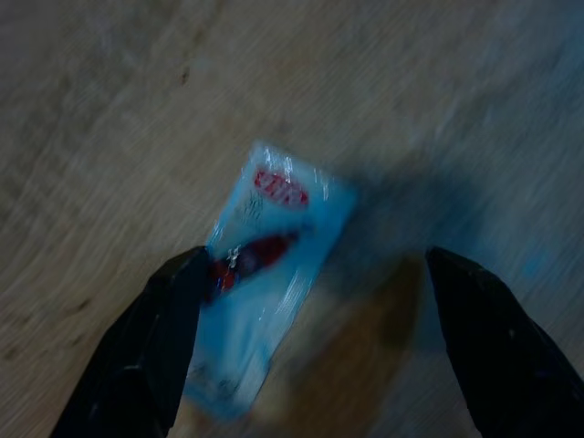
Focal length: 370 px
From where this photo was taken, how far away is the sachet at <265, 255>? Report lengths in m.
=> Roughly 0.113 m.
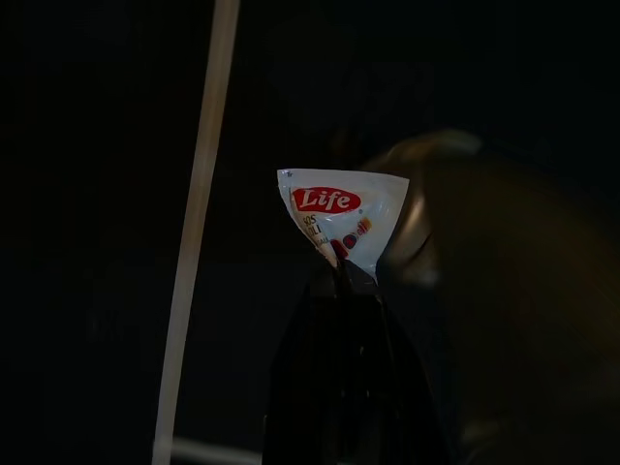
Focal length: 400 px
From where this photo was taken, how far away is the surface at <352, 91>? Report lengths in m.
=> Roughly 0.544 m.
